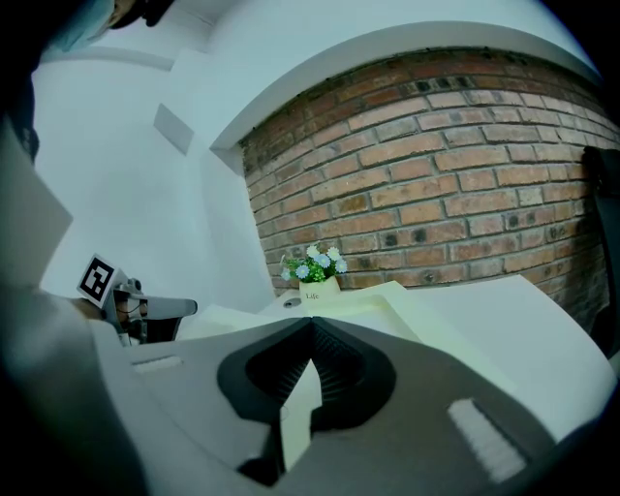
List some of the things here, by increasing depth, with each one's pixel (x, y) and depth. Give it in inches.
1. pale yellow tray: [391, 309], 9.4 in
2. flower pot with flowers: [316, 273], 14.9 in

